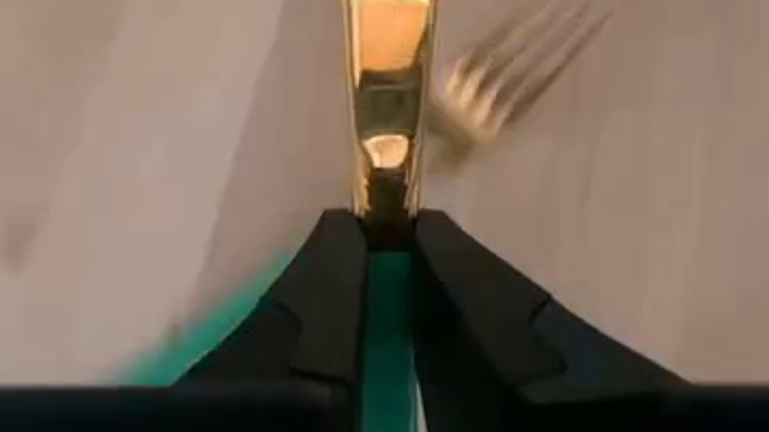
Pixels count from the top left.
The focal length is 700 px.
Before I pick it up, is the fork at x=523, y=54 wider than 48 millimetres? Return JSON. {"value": false}
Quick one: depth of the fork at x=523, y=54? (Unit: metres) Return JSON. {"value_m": 0.22}
